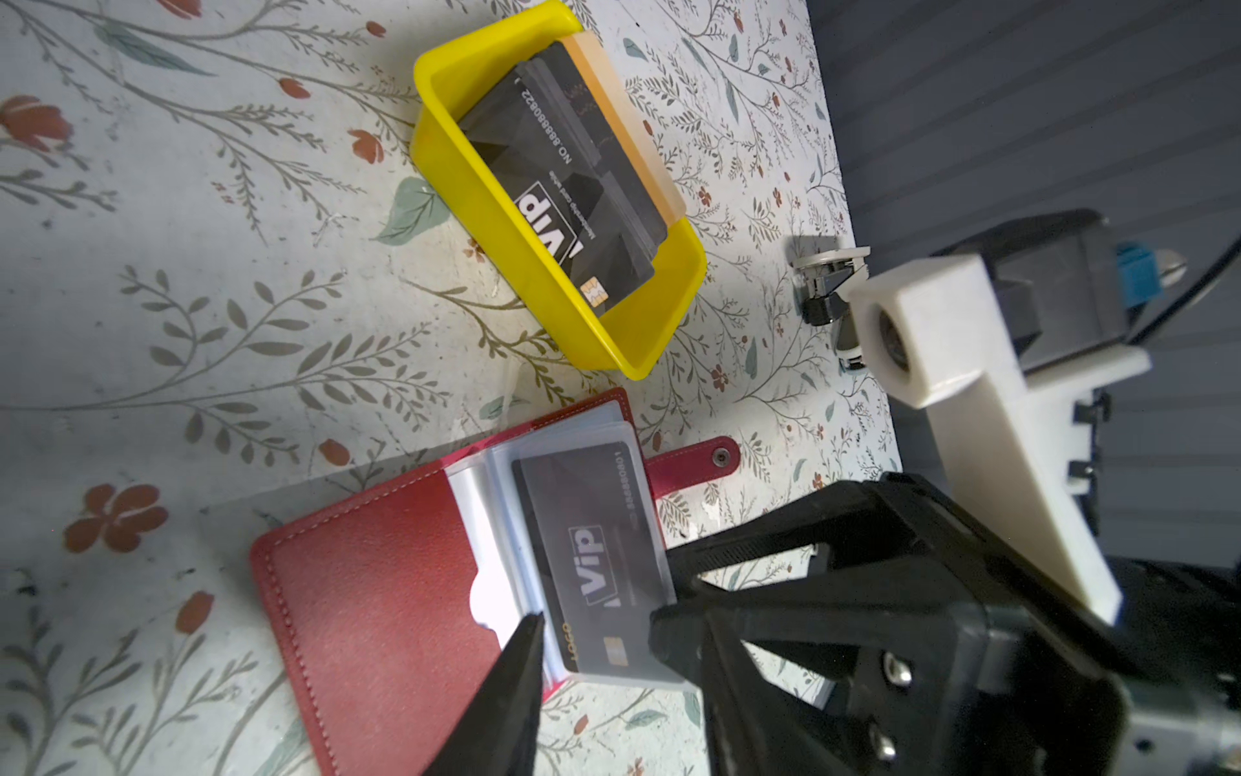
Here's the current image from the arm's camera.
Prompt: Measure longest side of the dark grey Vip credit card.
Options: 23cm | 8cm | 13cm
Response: 8cm

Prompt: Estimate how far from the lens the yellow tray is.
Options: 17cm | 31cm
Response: 17cm

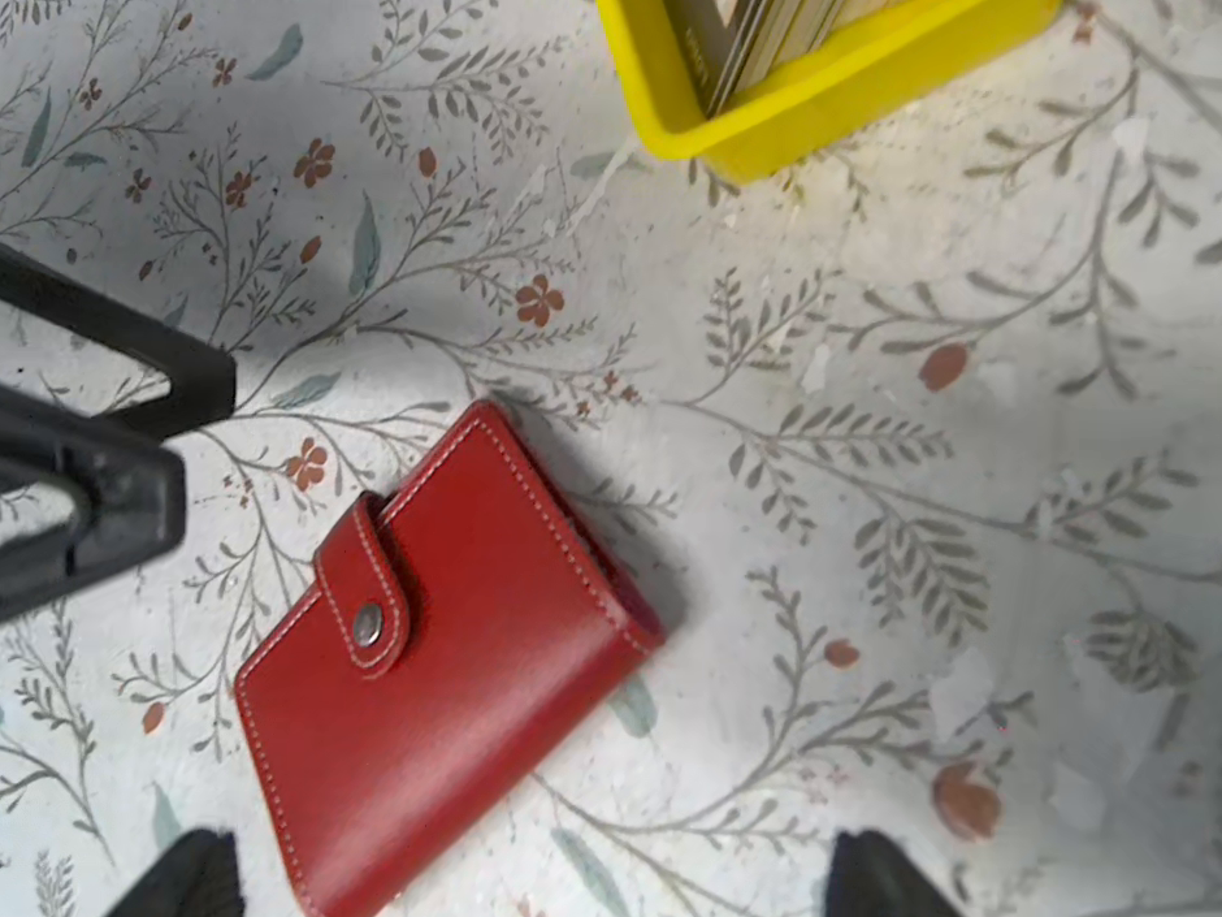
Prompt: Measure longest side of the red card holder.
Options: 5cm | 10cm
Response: 10cm

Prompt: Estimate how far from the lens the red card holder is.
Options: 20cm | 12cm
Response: 20cm

